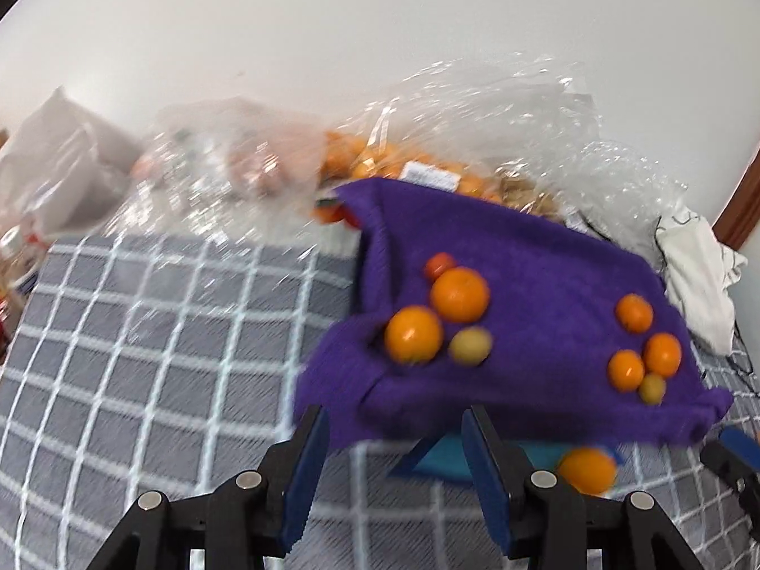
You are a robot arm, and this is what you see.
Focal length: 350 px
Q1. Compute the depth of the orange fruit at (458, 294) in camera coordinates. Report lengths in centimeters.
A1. 22.7 centimeters

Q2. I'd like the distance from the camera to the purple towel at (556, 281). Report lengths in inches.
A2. 12.0 inches

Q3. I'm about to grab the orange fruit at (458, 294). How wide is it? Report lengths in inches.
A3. 1.6 inches

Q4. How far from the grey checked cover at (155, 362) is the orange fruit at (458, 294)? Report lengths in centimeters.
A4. 20.4 centimeters

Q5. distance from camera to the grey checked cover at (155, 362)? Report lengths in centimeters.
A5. 17.9 centimeters

